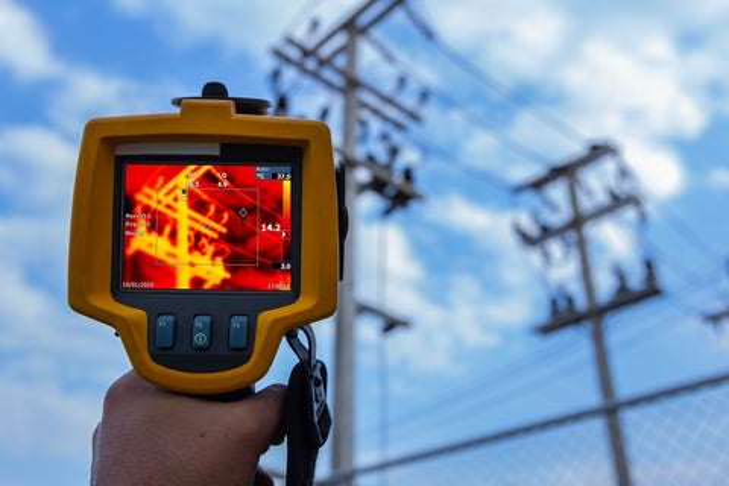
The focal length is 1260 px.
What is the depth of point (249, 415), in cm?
55.7
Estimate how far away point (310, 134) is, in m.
0.58
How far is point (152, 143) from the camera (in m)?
0.58
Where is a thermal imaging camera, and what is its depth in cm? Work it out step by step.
Pixel: (205, 236)
Edge pixels: (172, 388), (233, 99)
Apparent size = sqrt((233 - 172)**2 + (388 - 99)**2) = 295 px
Actual size ~ 13.3 cm
Distance = focal length * actual size / apparent size = 1260 * 13.3 / 295 = 56.8 cm
